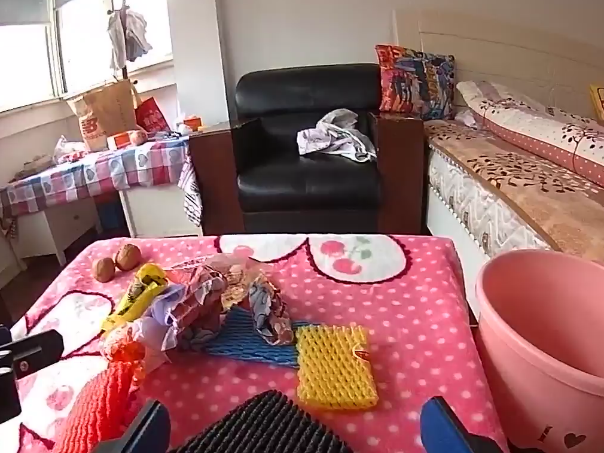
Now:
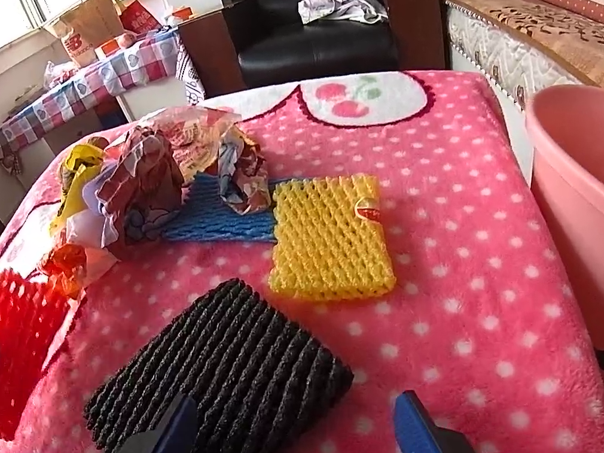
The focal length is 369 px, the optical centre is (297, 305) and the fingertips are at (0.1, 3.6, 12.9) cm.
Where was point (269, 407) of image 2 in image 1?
out of view
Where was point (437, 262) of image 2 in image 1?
[405, 388]
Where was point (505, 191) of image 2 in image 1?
[454, 340]
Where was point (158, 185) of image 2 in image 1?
[211, 312]
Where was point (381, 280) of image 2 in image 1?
[370, 398]
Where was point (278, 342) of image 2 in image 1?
[308, 430]
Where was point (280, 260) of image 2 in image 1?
[304, 380]
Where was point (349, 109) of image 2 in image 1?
[346, 266]
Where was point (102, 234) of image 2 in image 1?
[164, 340]
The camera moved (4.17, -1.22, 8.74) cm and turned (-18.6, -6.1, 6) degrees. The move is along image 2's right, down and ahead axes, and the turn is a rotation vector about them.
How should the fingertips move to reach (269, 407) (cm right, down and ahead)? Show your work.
Same point in image 1: out of view, so can't triangulate
Estimated depth ~ 12.4 cm
Right of the camera = (x - centre x) * depth / focal length = (269 - 297) * 12.4 / 369 = -0.9 cm
Down from the camera = (y - centre y) * depth / focal length = (407 - 305) * 12.4 / 369 = 3.4 cm
From the fingertips = (right, down, depth) - fingertips = (-0.9, 3.4, 12.4) - (0.1, 3.6, 12.9) = (-1.0, -0.2, -0.5) cm
Between the fingers? yes
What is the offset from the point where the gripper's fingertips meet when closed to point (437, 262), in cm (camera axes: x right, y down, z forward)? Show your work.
Same point in image 1: (405, 388)
Lens distortion: too large to triangulate
Estimated depth ~ 16.6 cm
Right of the camera ~ 6.7 cm
Down from the camera ~ -2.0 cm
From the fingertips = (right, down, depth) - fingertips = (6.7, -2.0, 16.6) - (0.1, 3.6, 12.9) = (6.6, -5.6, 3.7) cm
Between the fingers? no
